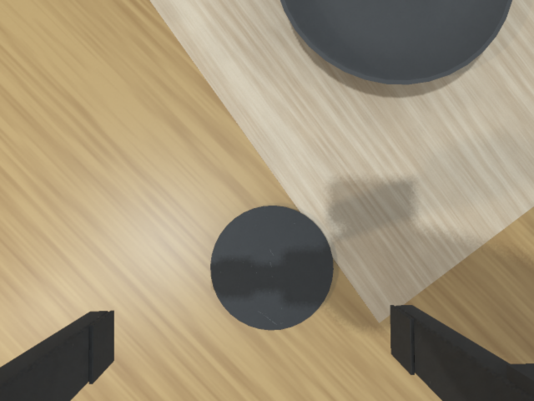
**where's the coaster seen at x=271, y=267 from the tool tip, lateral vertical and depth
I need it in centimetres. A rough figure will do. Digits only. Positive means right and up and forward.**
[+1, +1, +11]

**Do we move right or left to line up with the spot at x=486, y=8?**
right

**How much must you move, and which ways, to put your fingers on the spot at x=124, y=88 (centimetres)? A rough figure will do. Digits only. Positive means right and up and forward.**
[-10, +14, +12]

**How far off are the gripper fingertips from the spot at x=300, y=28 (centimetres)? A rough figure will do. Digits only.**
20

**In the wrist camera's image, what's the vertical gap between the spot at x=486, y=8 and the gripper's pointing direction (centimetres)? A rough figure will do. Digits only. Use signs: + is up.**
+19

